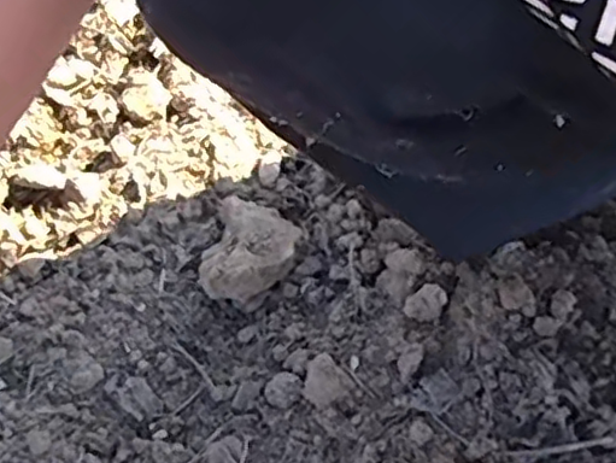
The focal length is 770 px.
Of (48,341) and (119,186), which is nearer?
(48,341)

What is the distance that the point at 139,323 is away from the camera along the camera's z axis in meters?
0.505

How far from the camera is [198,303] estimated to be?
52.4cm

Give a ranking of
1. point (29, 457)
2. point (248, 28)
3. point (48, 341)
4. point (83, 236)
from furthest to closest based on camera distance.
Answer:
1. point (83, 236)
2. point (48, 341)
3. point (29, 457)
4. point (248, 28)

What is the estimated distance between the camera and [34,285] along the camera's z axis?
0.507 metres

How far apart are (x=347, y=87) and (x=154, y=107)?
1.210 feet

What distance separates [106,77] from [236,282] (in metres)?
0.221

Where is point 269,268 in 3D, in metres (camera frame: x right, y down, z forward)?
(-0.026, 0.025, 0.519)

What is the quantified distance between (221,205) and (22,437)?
0.706 feet

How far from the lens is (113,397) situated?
471 mm

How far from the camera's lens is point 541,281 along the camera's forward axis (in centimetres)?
50.9

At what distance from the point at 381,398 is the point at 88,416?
179 mm

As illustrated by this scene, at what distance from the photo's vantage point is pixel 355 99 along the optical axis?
9.79 inches

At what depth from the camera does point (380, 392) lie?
474 mm

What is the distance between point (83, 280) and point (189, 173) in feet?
0.377

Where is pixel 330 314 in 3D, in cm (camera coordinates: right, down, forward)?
(1.5, 5.6, 52.1)

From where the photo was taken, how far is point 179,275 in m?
0.528

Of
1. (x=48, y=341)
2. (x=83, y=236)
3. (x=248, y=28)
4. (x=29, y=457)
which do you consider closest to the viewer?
(x=248, y=28)

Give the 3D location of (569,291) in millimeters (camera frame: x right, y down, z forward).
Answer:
(166, 39, 508)

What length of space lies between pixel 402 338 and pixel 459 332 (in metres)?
0.036

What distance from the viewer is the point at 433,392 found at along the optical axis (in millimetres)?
462

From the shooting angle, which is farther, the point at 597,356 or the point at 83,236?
the point at 83,236
